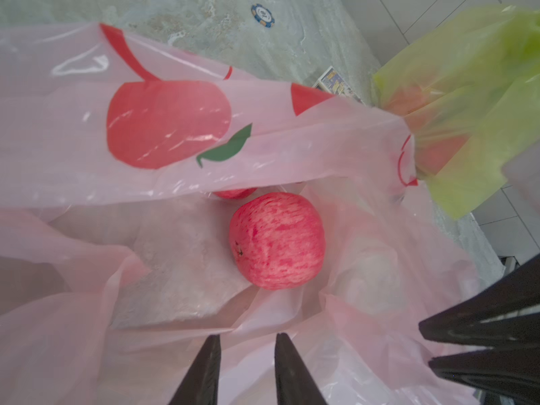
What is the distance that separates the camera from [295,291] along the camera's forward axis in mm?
216

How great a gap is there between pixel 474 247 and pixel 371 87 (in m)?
0.33

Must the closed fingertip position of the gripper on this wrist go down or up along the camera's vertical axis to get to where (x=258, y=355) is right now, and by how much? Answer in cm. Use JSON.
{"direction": "down", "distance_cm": 6.2}

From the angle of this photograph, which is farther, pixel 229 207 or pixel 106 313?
pixel 229 207

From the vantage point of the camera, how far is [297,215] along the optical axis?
180mm

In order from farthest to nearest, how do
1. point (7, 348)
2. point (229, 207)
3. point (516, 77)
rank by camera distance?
point (516, 77), point (229, 207), point (7, 348)

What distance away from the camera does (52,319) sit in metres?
0.12

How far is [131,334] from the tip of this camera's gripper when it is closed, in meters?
0.10

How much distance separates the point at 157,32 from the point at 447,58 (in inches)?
15.56

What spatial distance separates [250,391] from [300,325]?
0.07 meters

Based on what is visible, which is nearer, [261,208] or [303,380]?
[303,380]

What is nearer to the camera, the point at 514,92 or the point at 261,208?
the point at 261,208

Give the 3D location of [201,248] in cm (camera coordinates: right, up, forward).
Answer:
(-5.8, -3.6, 18.4)

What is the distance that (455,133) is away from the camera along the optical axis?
37.0 centimetres

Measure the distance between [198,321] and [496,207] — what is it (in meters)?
0.67

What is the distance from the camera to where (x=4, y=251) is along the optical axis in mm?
121

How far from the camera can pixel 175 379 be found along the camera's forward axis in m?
0.14

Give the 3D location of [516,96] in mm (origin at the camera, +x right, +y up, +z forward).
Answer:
(316, 128, 327)

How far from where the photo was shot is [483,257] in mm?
450

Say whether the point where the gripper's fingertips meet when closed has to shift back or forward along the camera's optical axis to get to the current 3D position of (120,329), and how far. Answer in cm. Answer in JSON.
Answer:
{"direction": "forward", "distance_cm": 4.6}

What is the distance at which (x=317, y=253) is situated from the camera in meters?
0.18

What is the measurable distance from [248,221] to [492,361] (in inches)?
6.32

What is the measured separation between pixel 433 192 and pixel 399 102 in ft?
0.51

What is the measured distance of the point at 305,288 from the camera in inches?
8.84

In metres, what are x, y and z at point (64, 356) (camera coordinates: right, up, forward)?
(-0.122, -0.085, 0.120)

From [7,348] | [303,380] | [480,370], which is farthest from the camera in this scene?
[480,370]

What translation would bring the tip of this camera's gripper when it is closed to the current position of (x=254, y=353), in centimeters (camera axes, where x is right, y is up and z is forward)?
(-0.4, -6.0, 8.6)
